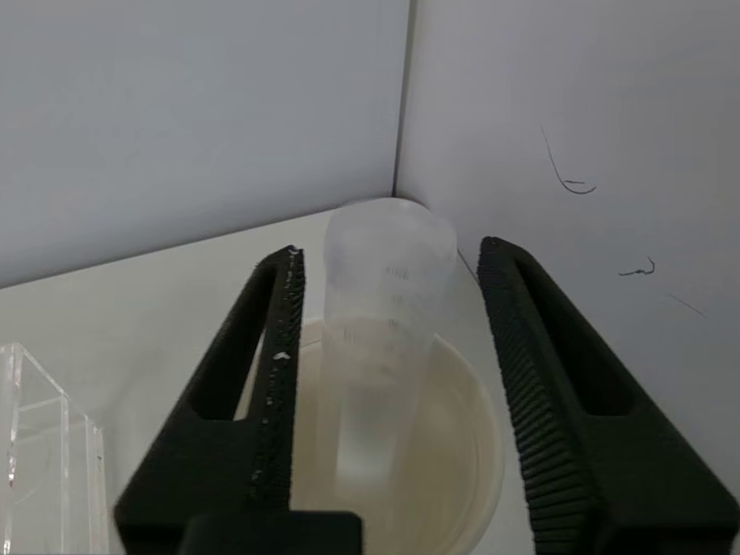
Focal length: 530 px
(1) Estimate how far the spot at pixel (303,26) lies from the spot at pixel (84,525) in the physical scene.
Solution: Around 23.1 centimetres
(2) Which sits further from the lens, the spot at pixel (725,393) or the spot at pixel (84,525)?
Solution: The spot at pixel (84,525)
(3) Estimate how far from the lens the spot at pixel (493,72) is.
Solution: Around 21.4 centimetres
